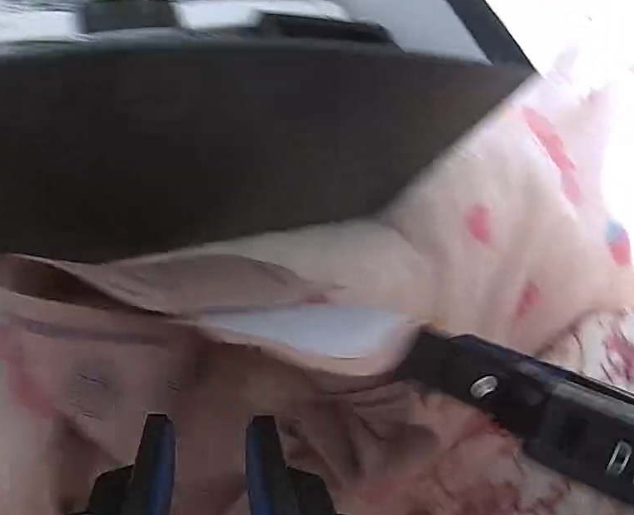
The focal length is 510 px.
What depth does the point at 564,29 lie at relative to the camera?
39.1 centimetres

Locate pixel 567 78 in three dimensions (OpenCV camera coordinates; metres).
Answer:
(0.216, -0.150, 0.375)

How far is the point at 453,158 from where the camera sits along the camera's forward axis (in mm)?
257

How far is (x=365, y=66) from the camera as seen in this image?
14.4cm

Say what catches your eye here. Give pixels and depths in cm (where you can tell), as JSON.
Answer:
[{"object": "black box", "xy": [42, 178], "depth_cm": 12.6}, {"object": "pink garment", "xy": [209, 298]}]

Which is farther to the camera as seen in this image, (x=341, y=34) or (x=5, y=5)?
(x=341, y=34)

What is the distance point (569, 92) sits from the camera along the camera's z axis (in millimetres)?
370

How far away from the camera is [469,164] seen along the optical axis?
258 mm

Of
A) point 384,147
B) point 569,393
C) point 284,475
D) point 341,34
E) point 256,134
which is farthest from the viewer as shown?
point 341,34

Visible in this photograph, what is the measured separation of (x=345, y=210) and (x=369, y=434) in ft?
0.322

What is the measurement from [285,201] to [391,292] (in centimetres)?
6.4

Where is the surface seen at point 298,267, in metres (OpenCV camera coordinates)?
(-0.008, 0.004, 0.211)

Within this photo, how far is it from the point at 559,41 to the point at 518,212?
231 mm

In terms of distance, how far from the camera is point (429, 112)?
0.182 m

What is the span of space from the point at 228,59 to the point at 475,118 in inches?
4.70

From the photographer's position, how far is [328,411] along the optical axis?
187 mm

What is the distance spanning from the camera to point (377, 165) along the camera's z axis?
0.670 feet

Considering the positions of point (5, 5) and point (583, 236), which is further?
point (583, 236)
